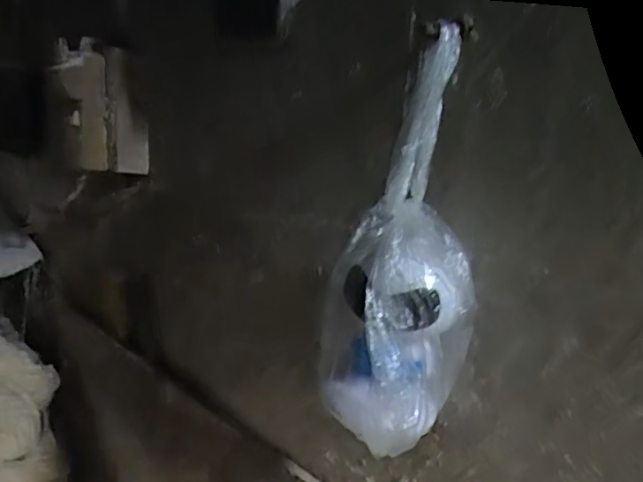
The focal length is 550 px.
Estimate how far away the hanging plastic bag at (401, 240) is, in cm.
31.2
